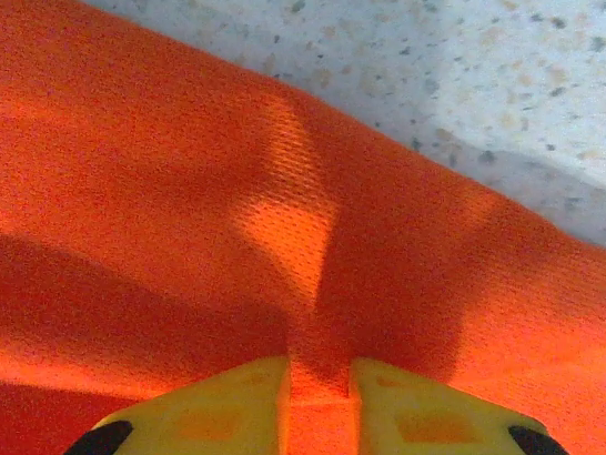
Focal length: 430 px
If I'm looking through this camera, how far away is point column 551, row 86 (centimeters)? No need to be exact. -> About 9 centimeters from the camera.
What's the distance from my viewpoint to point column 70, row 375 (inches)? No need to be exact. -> Maybe 4 inches.
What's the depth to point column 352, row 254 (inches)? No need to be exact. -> Its depth is about 3 inches.
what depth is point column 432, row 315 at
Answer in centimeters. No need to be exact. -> I'd say 9 centimeters.
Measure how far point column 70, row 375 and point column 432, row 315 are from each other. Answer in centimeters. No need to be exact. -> About 8 centimeters apart.
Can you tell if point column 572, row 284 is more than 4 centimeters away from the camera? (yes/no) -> Yes
